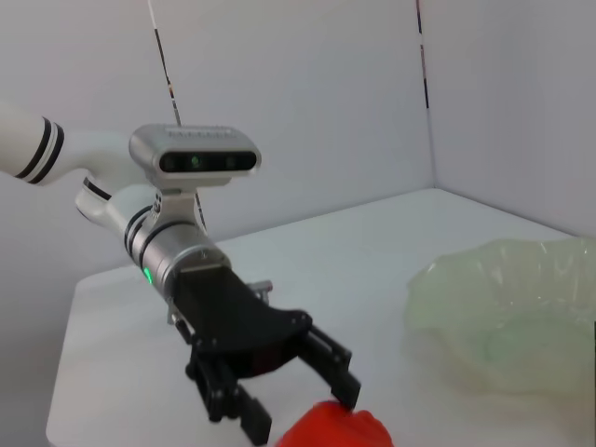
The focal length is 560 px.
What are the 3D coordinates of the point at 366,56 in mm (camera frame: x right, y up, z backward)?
(96, 263, -881)

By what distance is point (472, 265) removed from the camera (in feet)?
1.76

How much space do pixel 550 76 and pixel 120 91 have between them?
555 millimetres

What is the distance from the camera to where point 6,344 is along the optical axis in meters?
0.84

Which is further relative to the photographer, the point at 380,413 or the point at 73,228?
the point at 73,228

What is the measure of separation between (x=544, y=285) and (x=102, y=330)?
0.47 meters

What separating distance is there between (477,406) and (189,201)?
0.26m

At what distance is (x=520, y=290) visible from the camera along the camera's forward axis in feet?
1.77

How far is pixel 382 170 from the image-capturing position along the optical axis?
0.95 meters

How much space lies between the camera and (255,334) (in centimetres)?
32.7

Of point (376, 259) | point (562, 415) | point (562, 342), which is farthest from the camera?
point (376, 259)

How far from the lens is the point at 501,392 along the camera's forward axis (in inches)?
16.84

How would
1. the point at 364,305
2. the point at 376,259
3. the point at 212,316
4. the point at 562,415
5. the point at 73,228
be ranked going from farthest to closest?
the point at 73,228 → the point at 376,259 → the point at 364,305 → the point at 562,415 → the point at 212,316

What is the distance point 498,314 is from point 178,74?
548 mm

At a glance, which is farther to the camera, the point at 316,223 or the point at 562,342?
the point at 316,223

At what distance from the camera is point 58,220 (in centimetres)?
80.6

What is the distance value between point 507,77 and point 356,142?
26.3 centimetres

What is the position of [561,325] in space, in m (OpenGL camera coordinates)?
(0.223, -0.087, -0.494)

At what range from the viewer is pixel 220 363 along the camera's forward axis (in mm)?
313

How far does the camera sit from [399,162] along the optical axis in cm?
95.1

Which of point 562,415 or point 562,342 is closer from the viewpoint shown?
point 562,415

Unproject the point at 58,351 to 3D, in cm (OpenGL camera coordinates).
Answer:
(-37.4, -19.2, -86.4)

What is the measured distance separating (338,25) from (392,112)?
0.16 m
